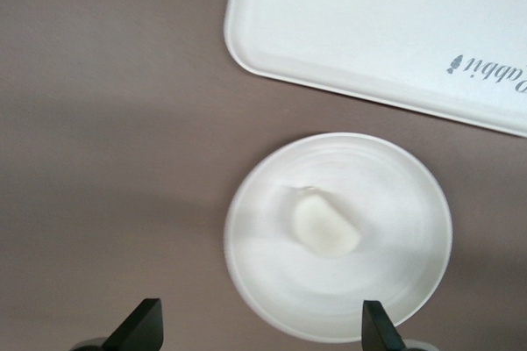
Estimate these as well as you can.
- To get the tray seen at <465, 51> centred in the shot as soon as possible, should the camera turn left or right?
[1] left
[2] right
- [2] right
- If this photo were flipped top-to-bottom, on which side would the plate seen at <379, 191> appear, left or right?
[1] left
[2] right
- [2] right
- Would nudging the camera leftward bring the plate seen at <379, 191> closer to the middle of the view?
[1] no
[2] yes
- [1] no
